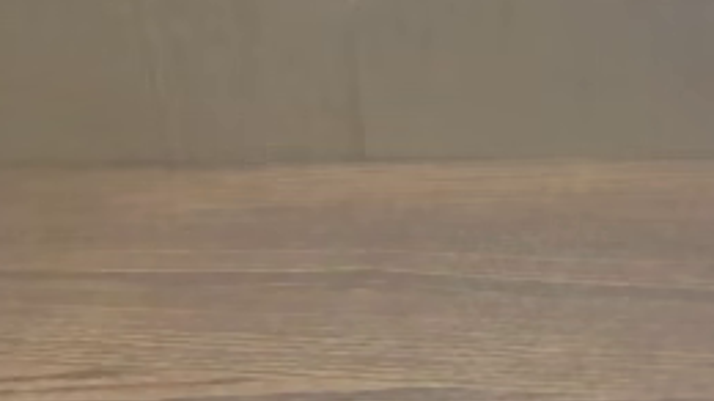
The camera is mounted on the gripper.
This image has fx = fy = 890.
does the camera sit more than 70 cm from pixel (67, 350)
no
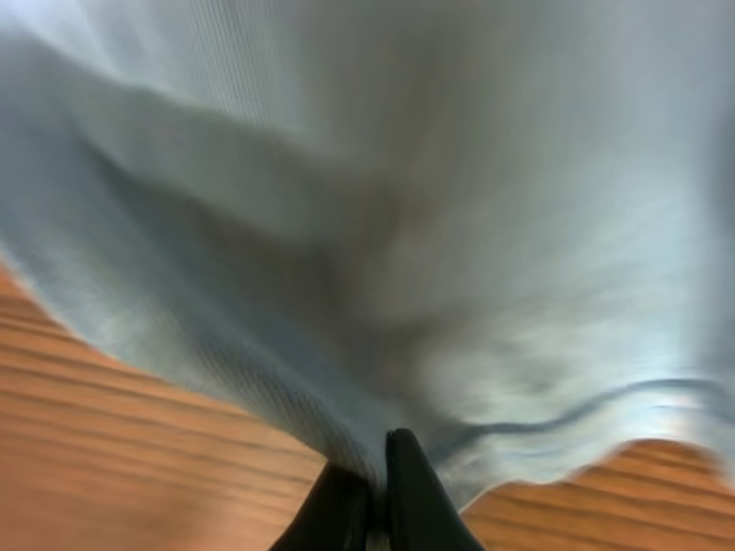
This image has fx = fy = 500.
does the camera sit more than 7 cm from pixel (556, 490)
yes
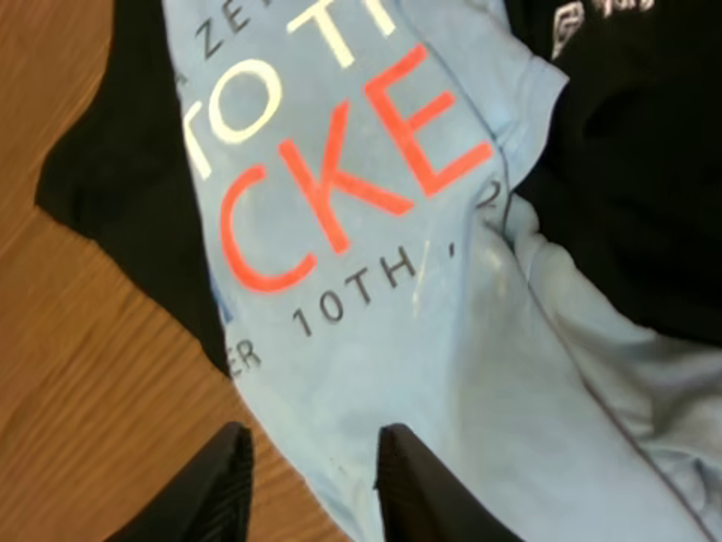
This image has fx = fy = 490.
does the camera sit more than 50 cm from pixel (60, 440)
no
